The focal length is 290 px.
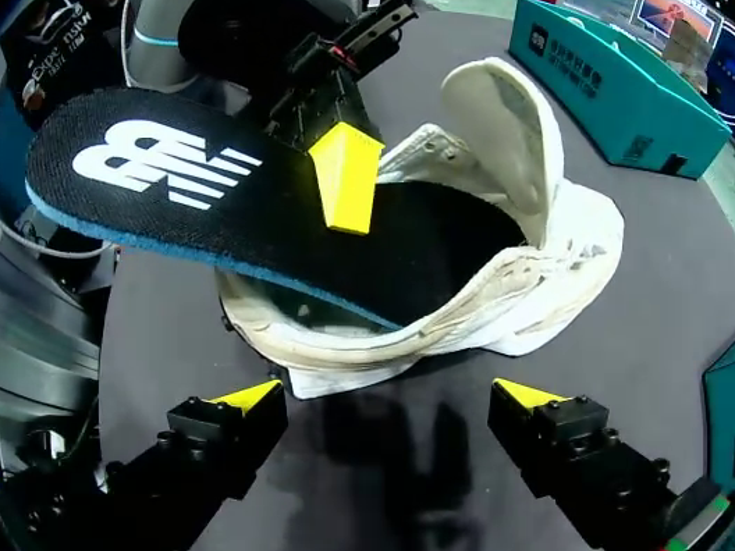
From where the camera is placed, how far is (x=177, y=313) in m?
0.22

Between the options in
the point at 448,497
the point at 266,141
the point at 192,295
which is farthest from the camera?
the point at 192,295

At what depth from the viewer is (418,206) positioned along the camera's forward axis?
0.14 metres

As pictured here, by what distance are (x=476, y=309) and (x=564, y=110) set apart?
422 mm

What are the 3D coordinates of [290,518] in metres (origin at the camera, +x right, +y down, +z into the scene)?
(-0.057, 0.167, 0.148)

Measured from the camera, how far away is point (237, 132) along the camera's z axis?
0.08 m

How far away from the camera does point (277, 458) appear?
16.9 cm

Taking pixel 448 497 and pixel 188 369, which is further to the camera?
pixel 188 369

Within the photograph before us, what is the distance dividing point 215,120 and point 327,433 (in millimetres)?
185

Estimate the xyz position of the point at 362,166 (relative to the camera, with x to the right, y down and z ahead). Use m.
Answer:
(-0.002, -0.041, 0.105)

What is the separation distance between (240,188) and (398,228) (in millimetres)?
73

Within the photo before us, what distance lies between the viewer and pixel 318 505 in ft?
0.50

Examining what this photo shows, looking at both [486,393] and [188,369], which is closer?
[486,393]

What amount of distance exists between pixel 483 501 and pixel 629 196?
0.36 metres

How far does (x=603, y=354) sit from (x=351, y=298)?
216 millimetres

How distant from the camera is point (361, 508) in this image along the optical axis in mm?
150

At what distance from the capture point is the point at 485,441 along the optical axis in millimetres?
162

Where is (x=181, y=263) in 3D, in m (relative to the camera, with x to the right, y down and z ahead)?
(-0.182, -0.012, 0.248)

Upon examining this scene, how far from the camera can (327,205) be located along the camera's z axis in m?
0.10

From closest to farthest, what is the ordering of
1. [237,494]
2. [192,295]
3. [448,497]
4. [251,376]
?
[237,494], [448,497], [251,376], [192,295]

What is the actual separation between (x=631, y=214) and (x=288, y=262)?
1.182ft

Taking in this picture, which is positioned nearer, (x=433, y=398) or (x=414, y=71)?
(x=433, y=398)

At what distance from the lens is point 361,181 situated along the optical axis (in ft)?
0.35
